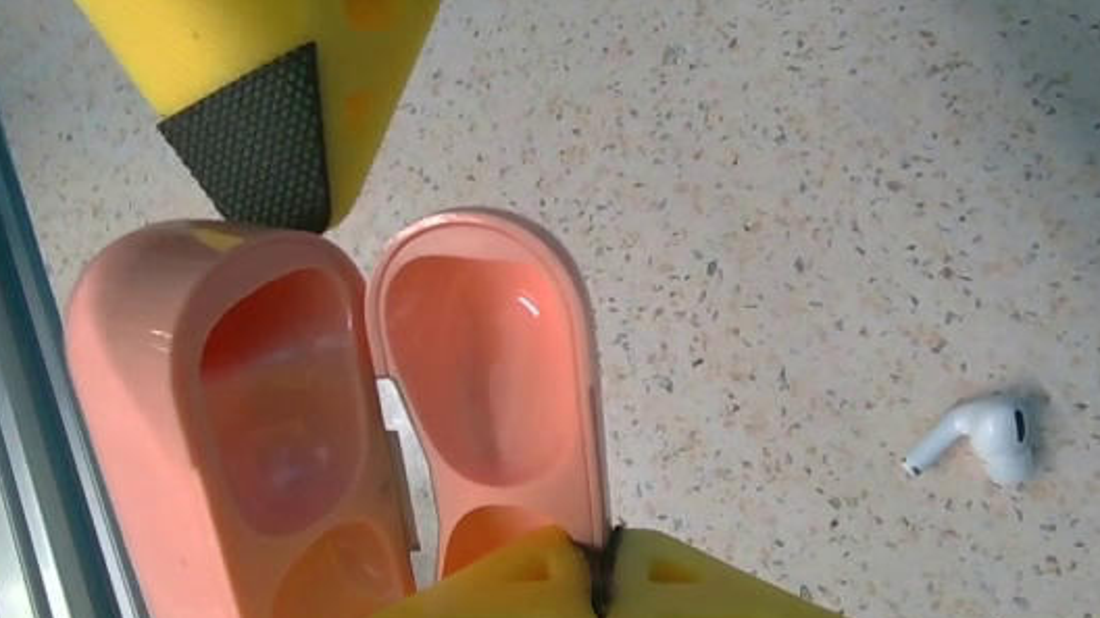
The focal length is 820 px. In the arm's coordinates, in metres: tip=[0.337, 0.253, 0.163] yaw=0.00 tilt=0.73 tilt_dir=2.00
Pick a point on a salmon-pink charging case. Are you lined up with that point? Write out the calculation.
Salmon-pink charging case: at (230, 346)
Spot straight below the gripper: (788, 487)
Gap right in the image ~ -0.034 m
Gap up in the image ~ 0.025 m
Image right, in the arm's axes = (cos(yaw), sin(yaw)) = (cos(0.00), sin(0.00)) = (1.000, 0.000)
Image up, in the arm's axes = (-sin(yaw), cos(yaw)) = (0.000, 1.000)
Move = gap right * image right + gap up * image up = -0.034 * (1.000, 0.000) + 0.025 * (0.000, 1.000) = (-0.034, 0.025) m
Goal = tip + move = (0.337, 0.253) + (-0.034, 0.025) = (0.303, 0.278) m
Distance to move = sqrt((-0.034)**2 + 0.025**2) = 0.042 m
Lined up (within 0.02 m)? 0.042 >= 0.02, so no
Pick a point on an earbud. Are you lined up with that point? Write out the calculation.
Earbud: at (994, 421)
Spot straight below the gripper: (788, 487)
Gap right in the image ~ 0.055 m
Gap up in the image ~ 0.017 m
Image right, in the arm's axes = (cos(yaw), sin(yaw)) = (cos(0.00), sin(0.00)) = (1.000, 0.000)
Image up, in the arm's axes = (-sin(yaw), cos(yaw)) = (0.000, 1.000)
Move = gap right * image right + gap up * image up = 0.055 * (1.000, 0.000) + 0.017 * (0.000, 1.000) = (0.055, 0.017) m
Goal = tip + move = (0.337, 0.253) + (0.055, 0.017) = (0.392, 0.270) m
Distance to move = sqrt(0.055**2 + 0.017**2) = 0.058 m
Lined up (within 0.02 m)? 0.058 >= 0.02, so no
